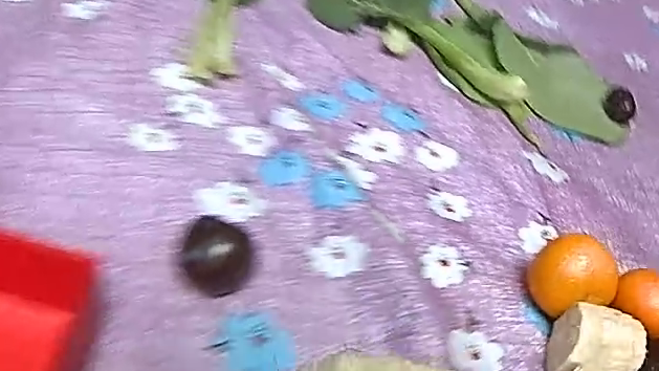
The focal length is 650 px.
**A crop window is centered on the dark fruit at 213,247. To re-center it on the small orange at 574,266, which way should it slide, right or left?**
Right.

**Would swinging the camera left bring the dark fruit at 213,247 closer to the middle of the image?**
Yes.

